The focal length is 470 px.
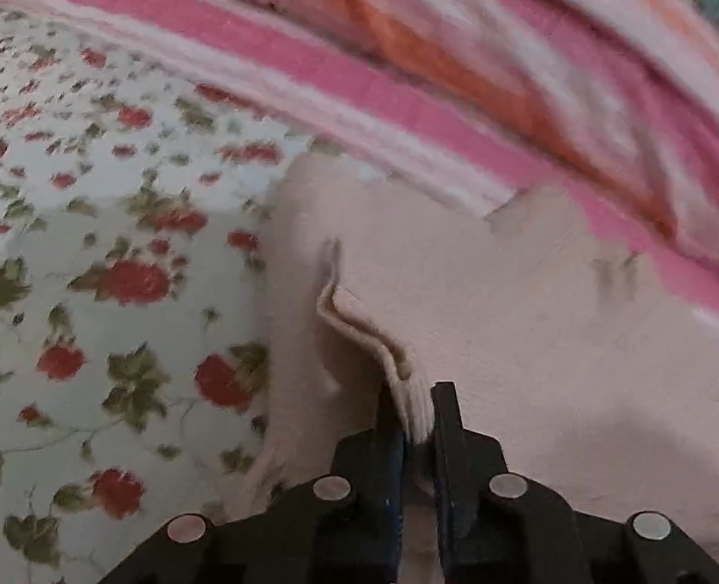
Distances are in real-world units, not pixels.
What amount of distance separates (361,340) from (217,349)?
5.9 cm

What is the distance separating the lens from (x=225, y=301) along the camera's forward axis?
0.157 metres

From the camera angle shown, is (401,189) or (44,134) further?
(401,189)

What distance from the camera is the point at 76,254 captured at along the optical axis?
0.461 feet

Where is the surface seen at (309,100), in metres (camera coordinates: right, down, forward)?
(-0.033, -0.119, 0.274)

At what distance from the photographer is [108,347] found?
0.125 m

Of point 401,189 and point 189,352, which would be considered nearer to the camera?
point 189,352

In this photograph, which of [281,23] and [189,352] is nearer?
[189,352]

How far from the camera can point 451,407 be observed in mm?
100

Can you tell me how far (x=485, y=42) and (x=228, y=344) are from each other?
269mm

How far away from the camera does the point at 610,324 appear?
0.239 m

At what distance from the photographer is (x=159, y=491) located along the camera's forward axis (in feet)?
0.344

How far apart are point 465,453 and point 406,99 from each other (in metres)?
0.284

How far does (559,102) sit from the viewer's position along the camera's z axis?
0.986ft

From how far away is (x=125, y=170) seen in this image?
0.584ft

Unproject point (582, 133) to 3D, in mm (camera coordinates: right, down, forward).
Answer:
(168, -121, 312)

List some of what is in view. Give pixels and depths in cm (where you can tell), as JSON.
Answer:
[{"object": "pale pink sweater", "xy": [535, 328], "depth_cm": 21.3}, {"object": "pink-and-orange striped blanket", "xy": [422, 1], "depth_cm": 27.6}, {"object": "floral bedsheet", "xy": [4, 244]}]

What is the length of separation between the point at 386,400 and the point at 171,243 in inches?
4.13
